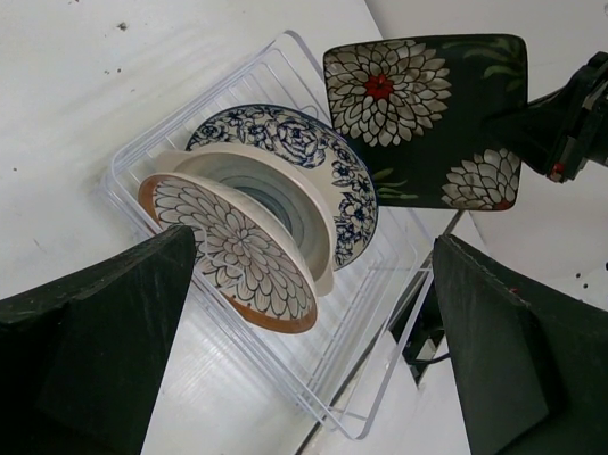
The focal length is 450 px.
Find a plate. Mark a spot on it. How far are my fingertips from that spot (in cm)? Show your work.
Where the fingertips would meet: at (310, 238), depth ≈ 14.9 cm
Plate: at (249, 257), depth ≈ 44.8 cm
Ahead = object depth - fingertip depth = 44.8 - 14.9 = 29.9 cm
Right of the fingertips ≈ -7.3 cm
Down from the fingertips ≈ 5.3 cm
Total distance = √(ahead² + right² + down²) = √(29.9² + (-7.3)² + 5.3²) = 31.2 cm
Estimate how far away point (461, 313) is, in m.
0.114
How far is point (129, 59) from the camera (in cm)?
51.3
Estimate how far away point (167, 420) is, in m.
0.458
